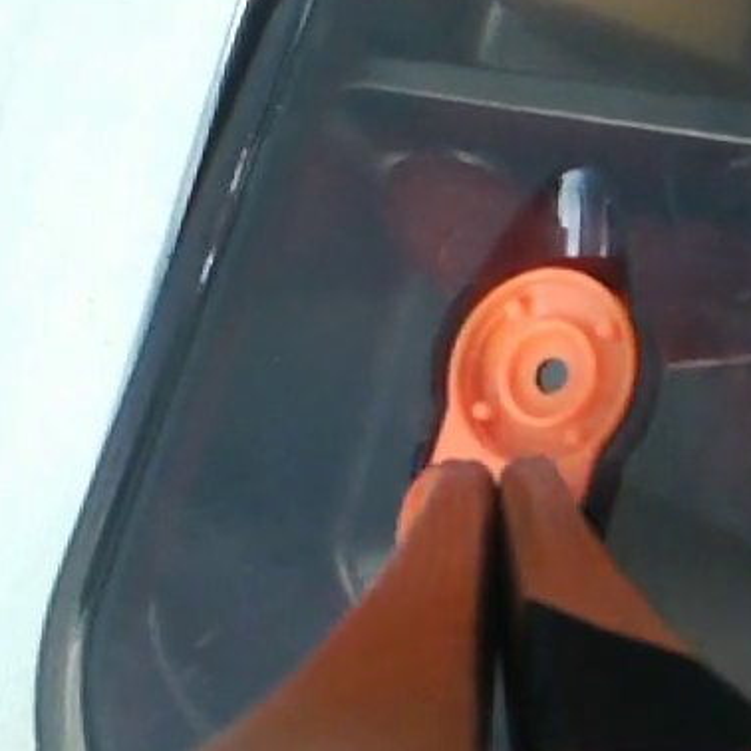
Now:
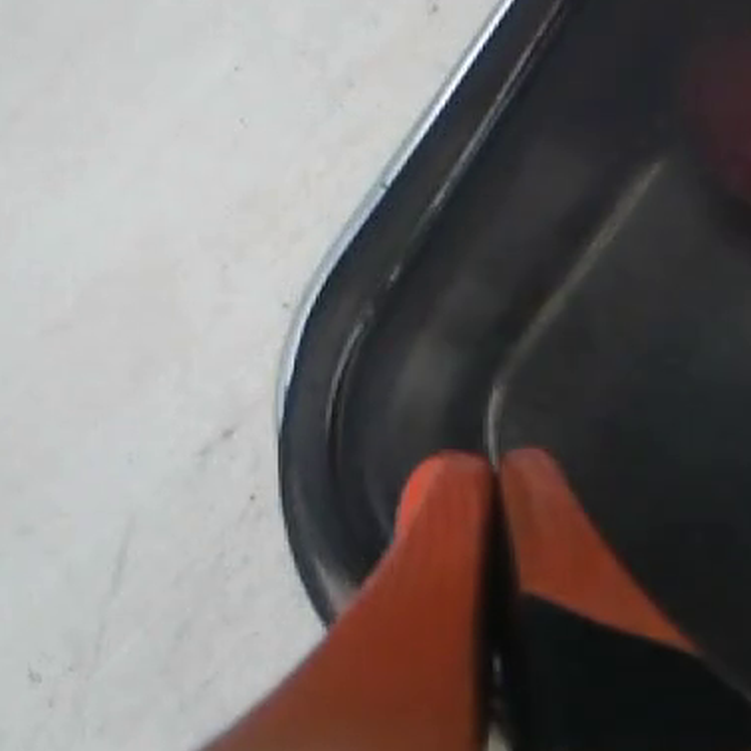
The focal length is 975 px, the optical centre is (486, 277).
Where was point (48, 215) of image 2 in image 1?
[34, 537]
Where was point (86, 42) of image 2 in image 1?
[24, 385]
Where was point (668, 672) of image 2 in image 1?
on the gripper
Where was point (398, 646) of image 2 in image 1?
on the gripper
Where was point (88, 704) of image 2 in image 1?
out of view
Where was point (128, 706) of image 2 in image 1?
out of view
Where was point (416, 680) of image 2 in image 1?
on the gripper
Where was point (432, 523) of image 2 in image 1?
on the gripper
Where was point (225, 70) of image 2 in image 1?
[126, 368]
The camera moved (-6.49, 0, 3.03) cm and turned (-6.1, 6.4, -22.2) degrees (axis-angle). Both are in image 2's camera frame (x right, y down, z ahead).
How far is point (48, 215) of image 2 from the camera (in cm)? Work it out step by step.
Match in image 1: (34, 537)
Lens distortion: small
Without the rotation = (34, 537) rotated by (6.1, -6.4, 22.2) degrees = (-146, 225)
Disparity in x = -146 - 48 = -194 px
Pixels from centre = -146 - 486 = -632 px
Depth = (focal length × move right - pixels from centre × move ahead) / disparity = (975 × (-6.49) - (-632) × 3.03) / (-194) = (-6327.75 - (-1914.96)) / (-194) = -4412.79 / (-194) = 22.7 cm
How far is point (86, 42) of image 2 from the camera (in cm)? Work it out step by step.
Match in image 1: (24, 385)
Lens distortion: small
Without the rotation = (24, 385) rotated by (6.1, -6.4, 22.2) degrees = (-104, 70)
Disparity in x = -104 - 86 = -190 px
Pixels from centre = -104 - 486 = -590 px
Depth = (focal length × move right - pixels from centre × move ahead) / disparity = (975 × (-6.49) - (-590) × 3.03) / (-190) = (-6327.75 - (-1787.7)) / (-190) = -4540.05 / (-190) = 23.9 cm
